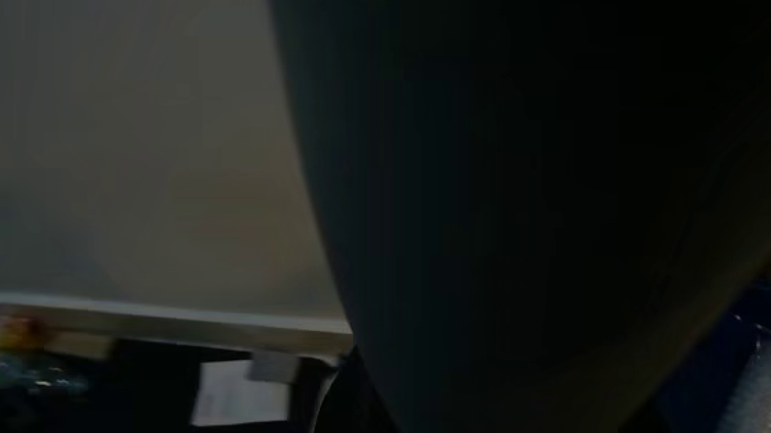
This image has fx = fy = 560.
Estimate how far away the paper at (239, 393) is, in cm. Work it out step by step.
Actual size ≈ 13.5 cm
Endpoints: (199, 393), (288, 393)
Size in the image = 288 − 199 = 89 px
Distance = focal length × actual size ÷ size in the image = 560 × 13.5 ÷ 89 = 84.9 cm
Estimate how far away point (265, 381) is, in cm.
83.4
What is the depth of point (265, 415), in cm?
80.6
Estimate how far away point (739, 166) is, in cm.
4.3
